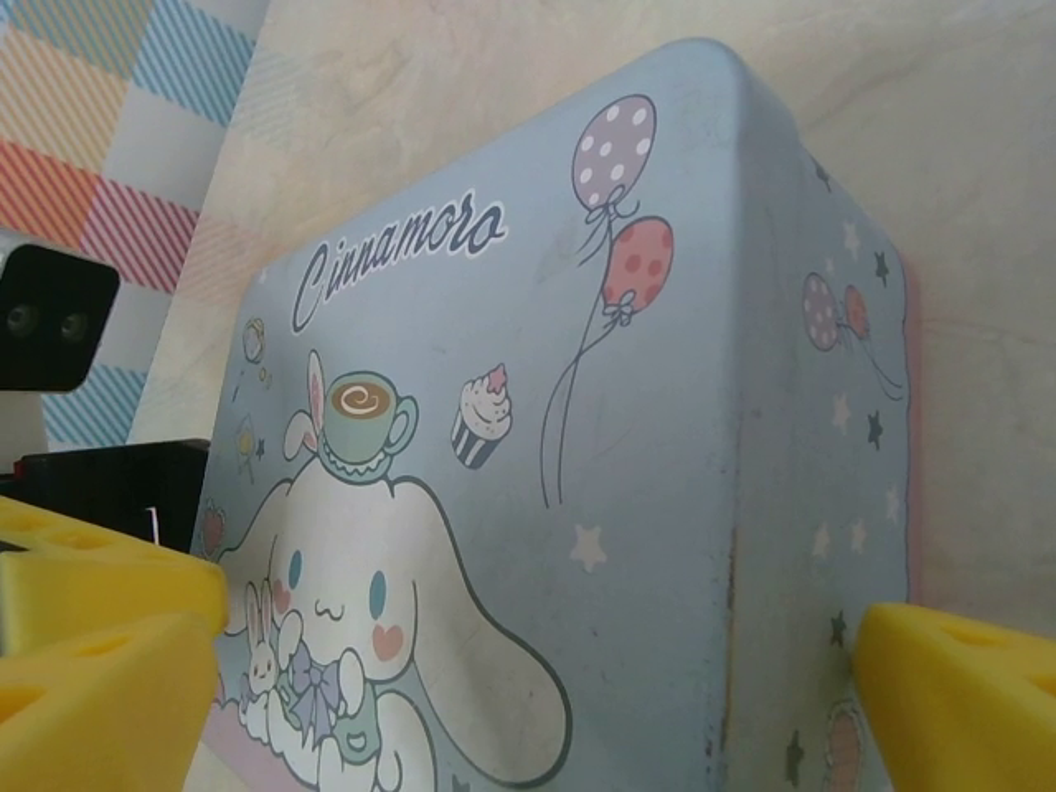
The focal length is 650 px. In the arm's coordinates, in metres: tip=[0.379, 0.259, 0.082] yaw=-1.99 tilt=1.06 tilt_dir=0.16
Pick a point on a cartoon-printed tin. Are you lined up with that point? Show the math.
Cartoon-printed tin: at (558, 494)
Spot straight below the gripper: (530, 642)
Offset right in the picture ≈ 0.010 m
Offset up in the picture ≈ 0.019 m
Picture right, in the arm's axes = (cos(yaw), sin(yaw)) = (cos(-1.99), sin(-1.99)) = (-0.407, -0.913)
Picture up, in the arm's axes = (-sin(yaw), cos(yaw)) = (0.913, -0.407)
Move = offset right * picture right + offset up * picture up = 0.010 * (-0.407, -0.913) + 0.019 * (0.913, -0.407) = (0.013, -0.017) m
New position = tip + move = (0.379, 0.259) + (0.013, -0.017) = (0.392, 0.242) m
Distance to move = sqrt(0.013^2 + (-0.017)^2) = 0.021 m
Lined up (within 0.02 m)? 0.021 >= 0.02, so no
